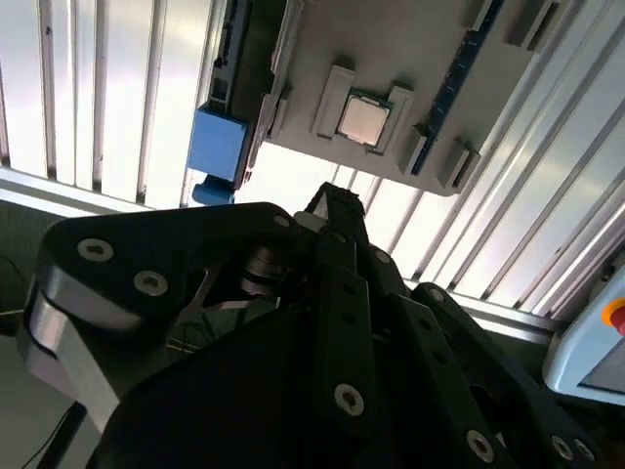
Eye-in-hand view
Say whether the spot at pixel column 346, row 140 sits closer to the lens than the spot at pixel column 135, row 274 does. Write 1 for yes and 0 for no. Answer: 0
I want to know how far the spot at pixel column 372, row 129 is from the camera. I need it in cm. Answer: Approximately 30.0 cm
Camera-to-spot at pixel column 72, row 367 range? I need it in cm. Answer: Approximately 7.1 cm
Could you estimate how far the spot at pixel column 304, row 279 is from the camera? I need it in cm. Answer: Approximately 11.2 cm
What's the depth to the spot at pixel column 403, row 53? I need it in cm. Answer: Approximately 27.9 cm
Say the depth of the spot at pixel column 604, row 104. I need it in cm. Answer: Approximately 30.3 cm
